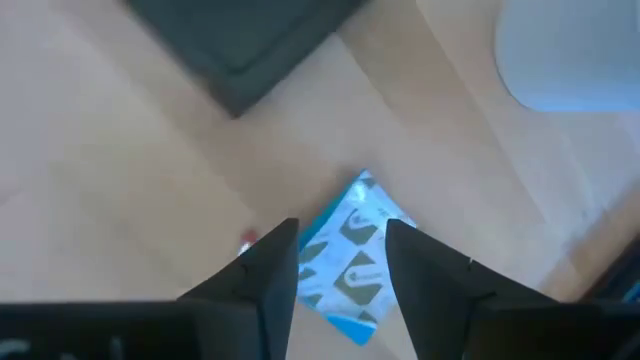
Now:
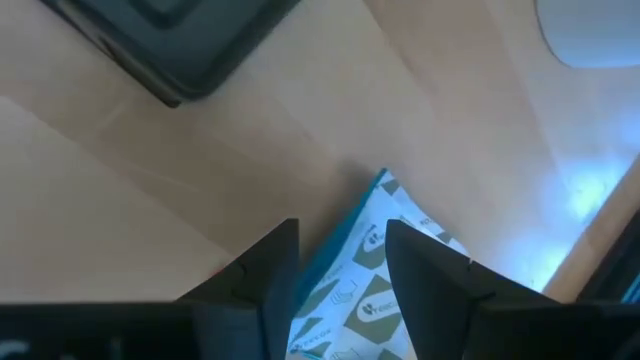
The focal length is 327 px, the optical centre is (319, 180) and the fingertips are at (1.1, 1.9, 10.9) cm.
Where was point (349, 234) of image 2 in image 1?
[333, 208]
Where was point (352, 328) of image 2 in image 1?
[339, 288]
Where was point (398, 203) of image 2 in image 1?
[375, 194]
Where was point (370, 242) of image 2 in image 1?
[353, 222]
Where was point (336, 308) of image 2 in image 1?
[327, 268]
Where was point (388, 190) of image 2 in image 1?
[367, 185]
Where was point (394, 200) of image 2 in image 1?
[372, 192]
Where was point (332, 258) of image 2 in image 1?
[320, 224]
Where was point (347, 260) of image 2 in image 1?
[334, 230]
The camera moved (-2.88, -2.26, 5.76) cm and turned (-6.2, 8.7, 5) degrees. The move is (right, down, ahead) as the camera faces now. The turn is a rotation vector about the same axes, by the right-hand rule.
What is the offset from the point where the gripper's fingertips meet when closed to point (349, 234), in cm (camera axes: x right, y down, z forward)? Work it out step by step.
Match in image 1: (333, 208)
Lens distortion: small
Corrected for the turn = (333, 208) rotated by (6.2, -8.7, -5) degrees = (284, 173)
Disparity in x = 284 - 349 = -65 px
Pixels from centre = 284 - 319 = -35 px
Depth = (focal length * move right - pixels from centre * move ahead) / disparity = (327 * (-2.88) - (-35) * 5.76) / (-65) = (-941.76 - (-201.6)) / (-65) = -740.16 / (-65) = 11.4 cm
Right of the camera = (x - centre x) * depth / focal length = (349 - 319) * 11.4 / 327 = 1.0 cm
Down from the camera = (y - centre y) * depth / focal length = (234 - 180) * 11.4 / 327 = 1.9 cm
Offset = (right, down, depth) - fingertips = (1.0, 1.9, 11.4) - (1.1, 1.9, 10.9) = (-0.1, 0.0, 0.5) cm
Between the fingers? yes
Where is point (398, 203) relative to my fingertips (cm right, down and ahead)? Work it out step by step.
Match in image 1: (375, 194)
Lens distortion: small
Corrected for the turn = (375, 194) rotated by (6.2, -8.7, -5) degrees = (324, 156)
Disparity in x = 324 - 398 = -74 px
Pixels from centre = 324 - 319 = 5 px
Depth = (focal length * move right - pixels from centre * move ahead) / disparity = (327 * (-2.88) - 5 * 5.76) / (-74) = (-941.76 - 28.8) / (-74) = -970.56 / (-74) = 13.1 cm
Right of the camera = (x - centre x) * depth / focal length = (398 - 319) * 13.1 / 327 = 3.2 cm
Down from the camera = (y - centre y) * depth / focal length = (203 - 180) * 13.1 / 327 = 0.9 cm
Offset = (right, down, depth) - fingertips = (3.2, 0.9, 13.1) - (1.1, 1.9, 10.9) = (2.1, -1.0, 2.2) cm
Between the fingers? no
